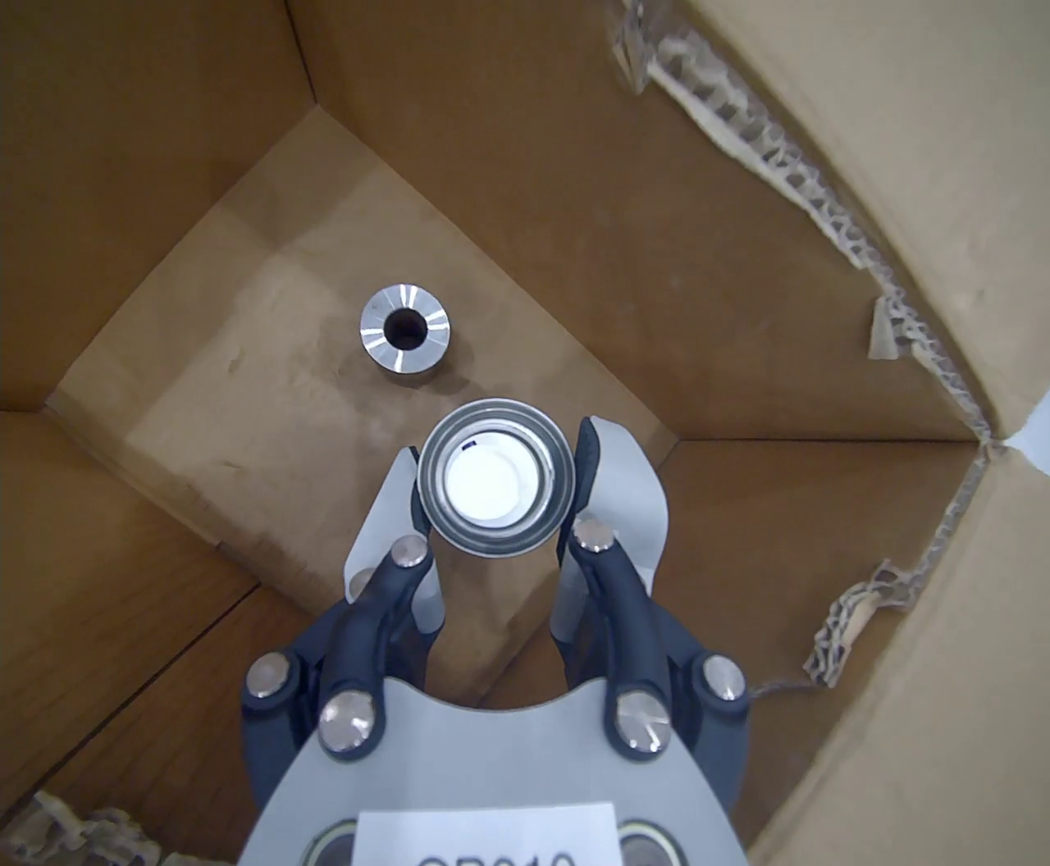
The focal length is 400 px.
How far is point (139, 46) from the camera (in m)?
0.117
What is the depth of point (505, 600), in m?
0.237
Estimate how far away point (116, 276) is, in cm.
17.8
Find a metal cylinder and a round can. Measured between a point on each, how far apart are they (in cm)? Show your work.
Metal cylinder: at (406, 329), depth: about 18.8 cm
Round can: at (497, 473), depth: about 10.5 cm
Offset in the image plane: about 7.7 cm
Depth offset = 18.8 - 10.5 = 8.3 cm
Straight-line distance = sqrt(offset in the image plane^2 + depth offset^2) = sqrt(7.7^2 + 8.3^2) = 11.3 cm
